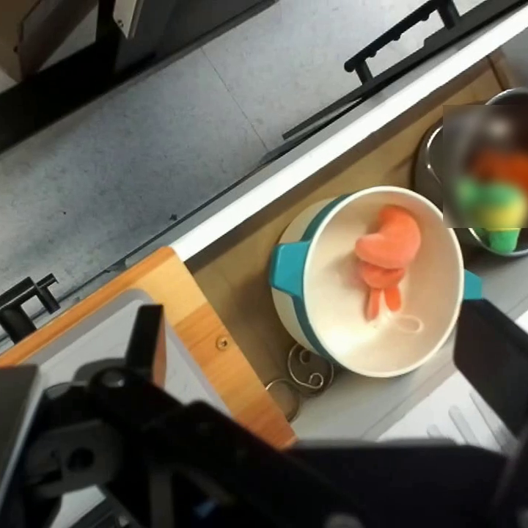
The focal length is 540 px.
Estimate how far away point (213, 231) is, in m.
0.30
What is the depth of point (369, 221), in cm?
39.0
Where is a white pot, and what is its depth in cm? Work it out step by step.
Location: (338, 294)
Edges: (275, 307), (462, 263)
Apparent span = sqrt((462 - 275)^2 + (307 - 263)^2) = 192 px
Physical span ≈ 13.8 cm
Depth = focal length * physical span / apparent span = 540 * 13.8 / 192 = 38.8 cm
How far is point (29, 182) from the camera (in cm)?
79.8
